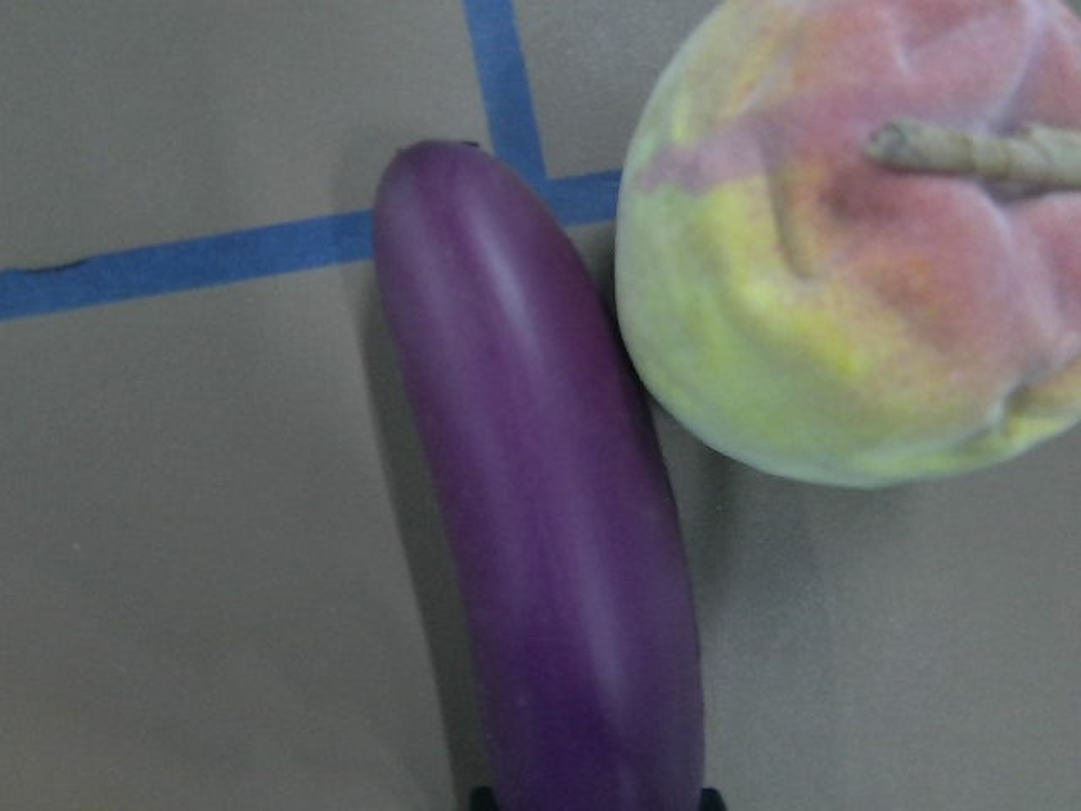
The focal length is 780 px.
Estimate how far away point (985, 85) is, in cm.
9.8
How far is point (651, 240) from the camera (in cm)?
11.7
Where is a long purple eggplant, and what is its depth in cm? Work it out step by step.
Position in the image: (537, 440)
Endpoints: (440, 503), (659, 453)
Size in pixels = √((659 − 440)² + (503 − 453)²) = 225 px
Actual size ≈ 3.9 cm
Depth = focal length × actual size / size in pixels = 780 × 3.9 / 225 = 13.5 cm
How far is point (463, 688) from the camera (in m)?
0.161
